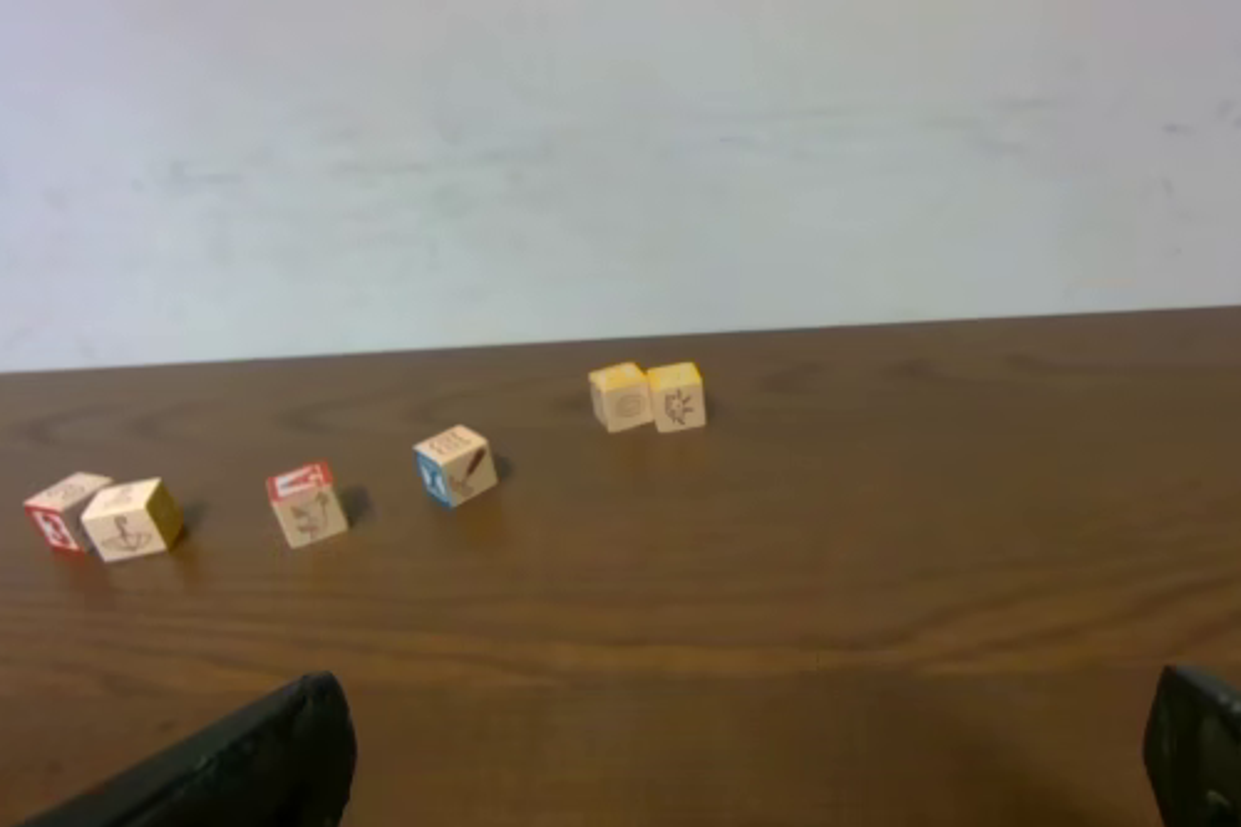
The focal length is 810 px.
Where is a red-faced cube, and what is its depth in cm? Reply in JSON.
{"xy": [53, 507], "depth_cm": 41.0}
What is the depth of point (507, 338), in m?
0.613
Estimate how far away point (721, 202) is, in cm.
55.3
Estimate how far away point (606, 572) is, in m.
0.380
